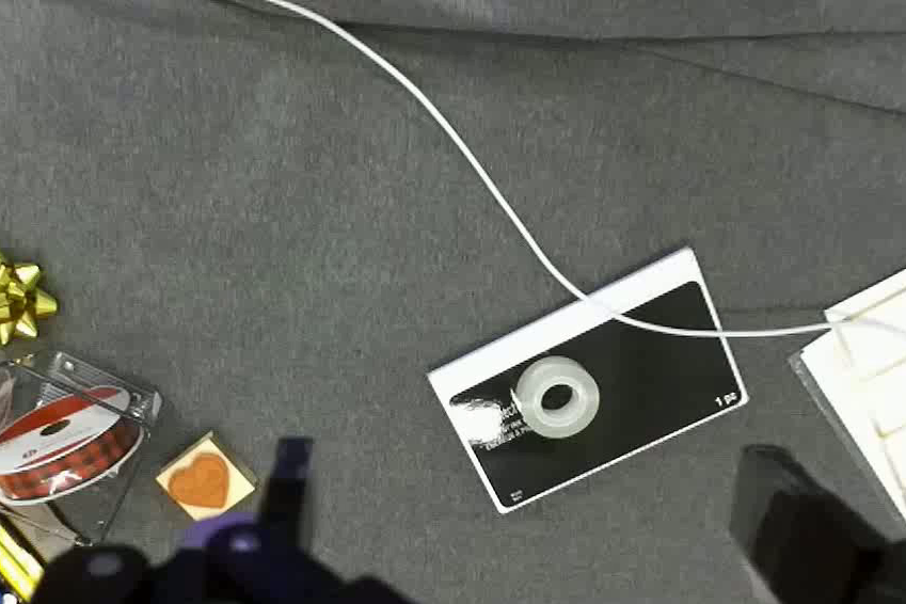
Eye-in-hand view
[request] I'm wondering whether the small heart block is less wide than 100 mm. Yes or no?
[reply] Yes.
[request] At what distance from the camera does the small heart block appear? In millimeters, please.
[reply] 555 mm.
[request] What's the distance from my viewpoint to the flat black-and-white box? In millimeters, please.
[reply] 548 mm.
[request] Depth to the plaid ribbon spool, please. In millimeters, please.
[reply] 468 mm.
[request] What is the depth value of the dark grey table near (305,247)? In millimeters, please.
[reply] 526 mm.
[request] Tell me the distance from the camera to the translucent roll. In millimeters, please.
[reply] 538 mm.
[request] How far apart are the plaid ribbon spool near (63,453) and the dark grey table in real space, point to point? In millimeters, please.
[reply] 201 mm.
